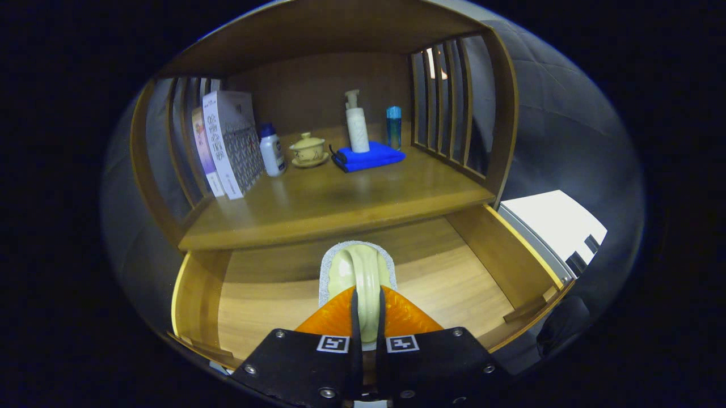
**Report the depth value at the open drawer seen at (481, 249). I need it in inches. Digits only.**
11

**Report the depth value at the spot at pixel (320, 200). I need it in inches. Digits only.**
11

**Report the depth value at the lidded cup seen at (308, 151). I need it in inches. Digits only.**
14

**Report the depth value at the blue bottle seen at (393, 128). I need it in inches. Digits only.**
15

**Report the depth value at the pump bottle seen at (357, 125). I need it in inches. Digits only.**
15

